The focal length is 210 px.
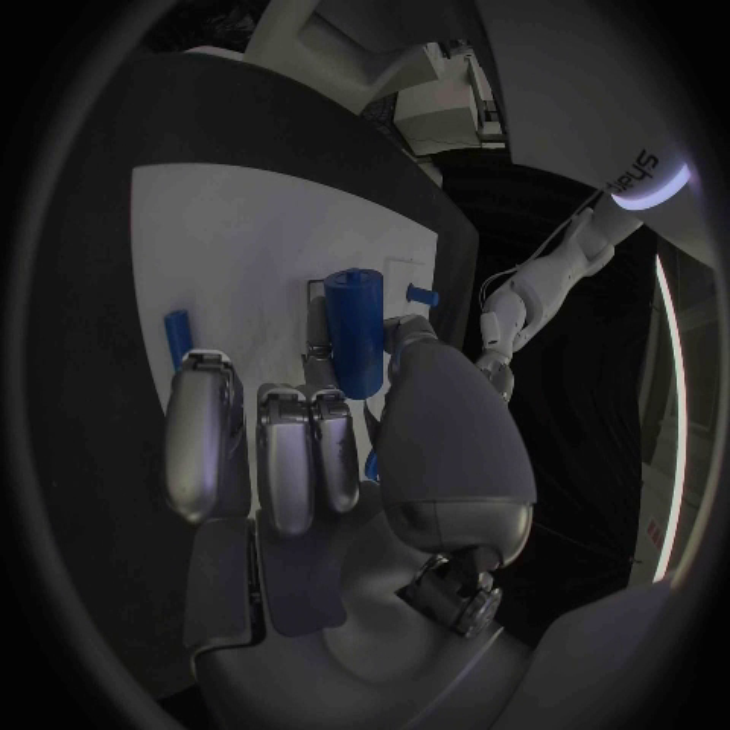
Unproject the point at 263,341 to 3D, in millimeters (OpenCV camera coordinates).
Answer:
(-74, -14, 150)

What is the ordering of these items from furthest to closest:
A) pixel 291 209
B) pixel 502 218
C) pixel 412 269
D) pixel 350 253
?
pixel 502 218 → pixel 412 269 → pixel 350 253 → pixel 291 209

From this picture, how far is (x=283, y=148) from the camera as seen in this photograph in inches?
4.51

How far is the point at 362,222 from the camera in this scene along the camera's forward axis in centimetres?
19.0

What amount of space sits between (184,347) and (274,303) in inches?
2.88

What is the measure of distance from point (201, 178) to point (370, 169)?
0.523ft

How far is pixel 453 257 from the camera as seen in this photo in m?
0.391

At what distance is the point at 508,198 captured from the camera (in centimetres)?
82.8

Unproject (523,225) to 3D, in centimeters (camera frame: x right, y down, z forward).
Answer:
(88.8, -59.7, 79.7)

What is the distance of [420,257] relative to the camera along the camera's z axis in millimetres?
287

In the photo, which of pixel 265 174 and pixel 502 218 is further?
pixel 502 218

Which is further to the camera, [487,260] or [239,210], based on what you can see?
[487,260]

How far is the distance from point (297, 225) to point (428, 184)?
232mm

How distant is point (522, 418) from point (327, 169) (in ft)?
3.329

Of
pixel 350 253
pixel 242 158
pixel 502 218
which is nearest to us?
pixel 242 158

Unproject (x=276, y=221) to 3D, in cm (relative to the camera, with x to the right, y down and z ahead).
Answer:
(-6.1, -8.5, 13.1)

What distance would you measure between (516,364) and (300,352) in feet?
3.094

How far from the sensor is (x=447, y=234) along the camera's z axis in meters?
0.342

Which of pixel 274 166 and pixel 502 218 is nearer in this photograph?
pixel 274 166

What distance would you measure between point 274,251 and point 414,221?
203 millimetres

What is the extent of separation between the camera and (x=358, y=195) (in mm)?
176

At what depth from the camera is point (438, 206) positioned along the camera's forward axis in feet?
0.965

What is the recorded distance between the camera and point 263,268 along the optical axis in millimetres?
135
